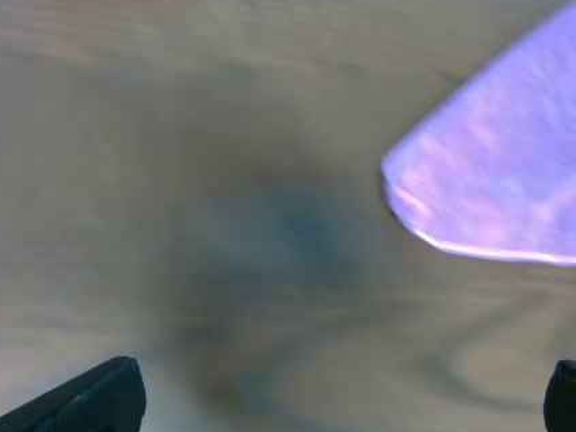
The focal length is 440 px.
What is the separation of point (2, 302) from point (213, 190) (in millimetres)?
122

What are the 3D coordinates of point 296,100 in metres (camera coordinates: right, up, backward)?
(0.007, 0.081, -0.313)

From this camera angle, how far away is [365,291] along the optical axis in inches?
10.60

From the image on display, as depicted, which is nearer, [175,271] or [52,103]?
[175,271]

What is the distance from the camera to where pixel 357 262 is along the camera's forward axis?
27.6cm

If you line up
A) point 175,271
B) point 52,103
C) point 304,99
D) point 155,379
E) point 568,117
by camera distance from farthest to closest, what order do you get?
point 568,117 > point 304,99 > point 52,103 > point 175,271 > point 155,379

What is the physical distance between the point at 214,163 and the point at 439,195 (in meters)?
0.15

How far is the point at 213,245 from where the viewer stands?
26.6 cm

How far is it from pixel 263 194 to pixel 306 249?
4.5 centimetres

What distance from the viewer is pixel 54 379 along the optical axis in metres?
0.23

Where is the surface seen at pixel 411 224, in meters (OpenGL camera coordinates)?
(0.083, -0.005, -0.289)

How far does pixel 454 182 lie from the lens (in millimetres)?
304

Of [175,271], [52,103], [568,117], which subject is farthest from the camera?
[568,117]

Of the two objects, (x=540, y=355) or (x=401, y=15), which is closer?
(x=540, y=355)

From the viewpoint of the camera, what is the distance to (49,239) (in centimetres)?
25.4

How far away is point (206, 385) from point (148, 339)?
0.130ft

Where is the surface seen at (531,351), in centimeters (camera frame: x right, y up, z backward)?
(16.1, -8.9, -27.0)

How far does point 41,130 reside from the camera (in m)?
0.28

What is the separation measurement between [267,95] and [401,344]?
0.620 ft

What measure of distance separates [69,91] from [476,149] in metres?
0.28

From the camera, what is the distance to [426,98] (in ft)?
1.09

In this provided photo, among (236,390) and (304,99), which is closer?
(236,390)

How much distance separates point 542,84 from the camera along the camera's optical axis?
1.187 feet
